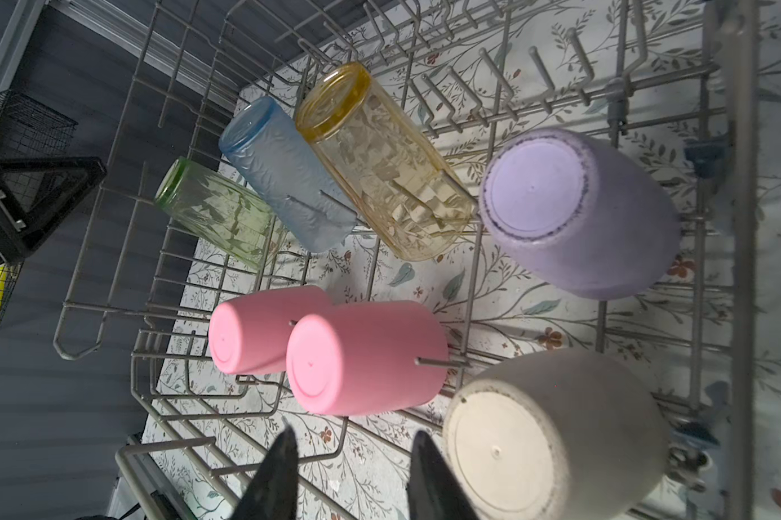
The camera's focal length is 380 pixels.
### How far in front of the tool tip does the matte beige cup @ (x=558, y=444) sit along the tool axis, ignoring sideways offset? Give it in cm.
about 2.9 centimeters

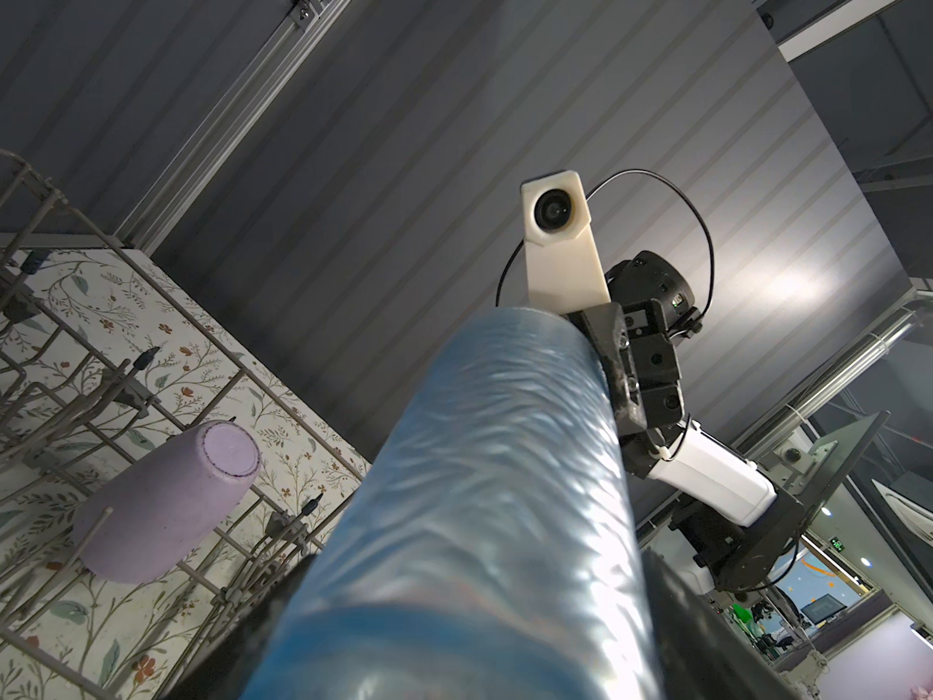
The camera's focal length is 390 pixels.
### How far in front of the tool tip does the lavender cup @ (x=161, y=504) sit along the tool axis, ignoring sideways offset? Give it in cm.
about 13.1 centimeters

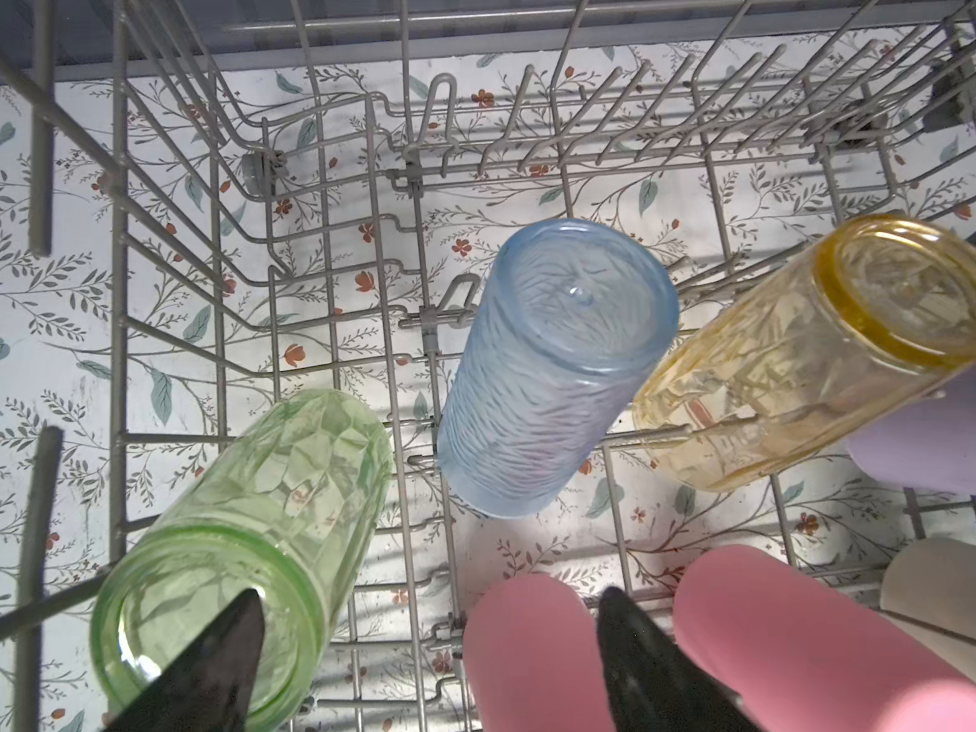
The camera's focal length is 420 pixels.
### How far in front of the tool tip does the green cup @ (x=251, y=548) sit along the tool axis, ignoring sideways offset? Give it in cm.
about 1.9 centimeters

